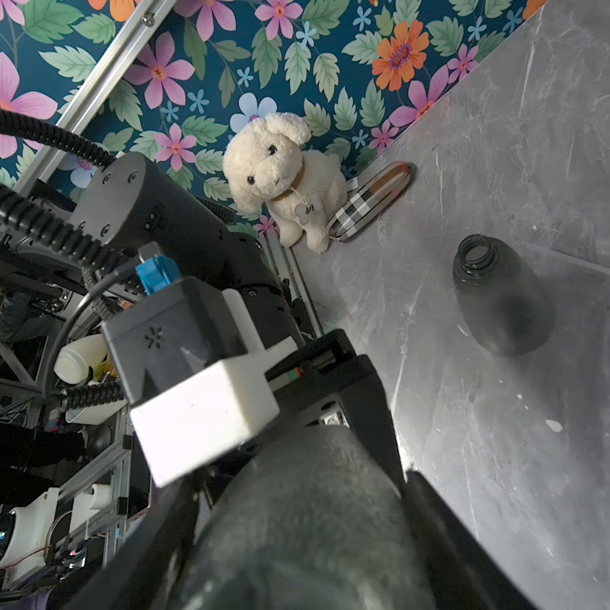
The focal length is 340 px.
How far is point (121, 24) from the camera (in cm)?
46.1
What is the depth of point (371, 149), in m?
0.68
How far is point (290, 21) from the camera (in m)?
0.51
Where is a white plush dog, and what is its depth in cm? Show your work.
Position in the image: (291, 179)
Opposite edges: (243, 129), (328, 235)
Span in the image = sqrt((328 - 243)**2 + (235 - 129)**2) = 136 px
Real span ~ 21.2 cm
Distance from the camera = focal length * real span / span in the image = 340 * 21.2 / 136 = 53.0 cm
